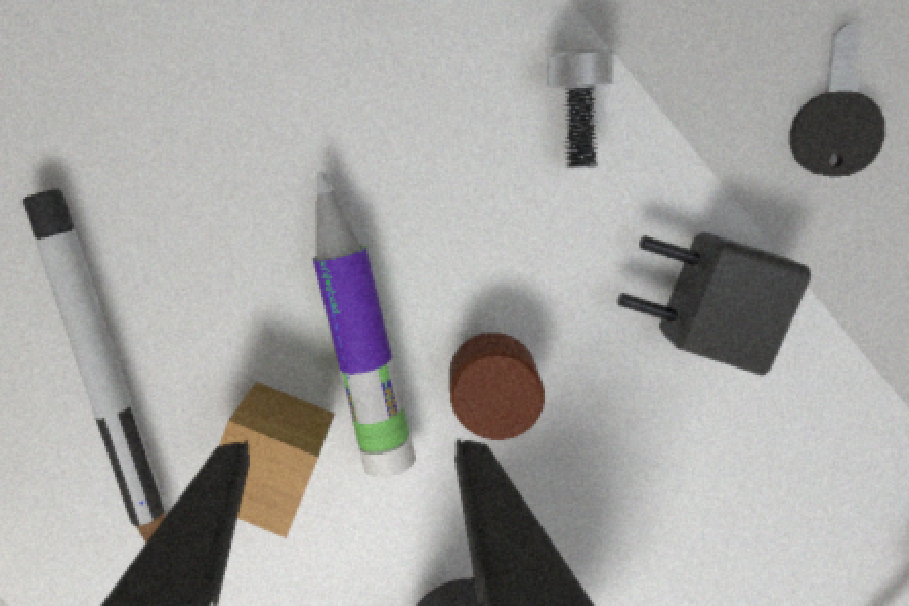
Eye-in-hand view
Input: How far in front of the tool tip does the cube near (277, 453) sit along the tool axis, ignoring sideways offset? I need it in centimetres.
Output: Estimated 6.3cm.
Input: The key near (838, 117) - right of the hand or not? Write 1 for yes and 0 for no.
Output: 1
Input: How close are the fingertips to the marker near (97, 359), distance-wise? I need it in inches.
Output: It measures 5.4in.
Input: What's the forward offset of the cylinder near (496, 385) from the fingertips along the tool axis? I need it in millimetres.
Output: About 70mm, forward only.
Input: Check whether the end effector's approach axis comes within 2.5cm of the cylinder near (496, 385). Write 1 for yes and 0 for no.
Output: 0
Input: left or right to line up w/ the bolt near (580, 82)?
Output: That's right.
